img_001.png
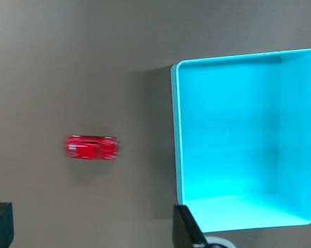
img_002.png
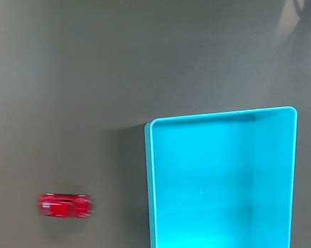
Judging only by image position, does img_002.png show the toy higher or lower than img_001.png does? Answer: lower
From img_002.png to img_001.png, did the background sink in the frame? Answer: no
